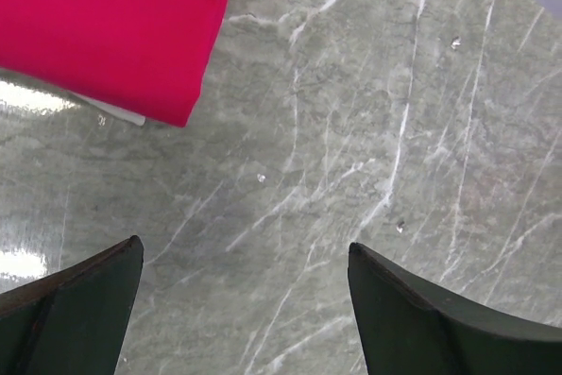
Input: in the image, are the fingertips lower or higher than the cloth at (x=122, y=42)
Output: lower
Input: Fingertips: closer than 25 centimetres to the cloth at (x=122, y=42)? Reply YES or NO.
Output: YES
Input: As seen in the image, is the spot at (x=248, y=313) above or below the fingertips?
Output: below
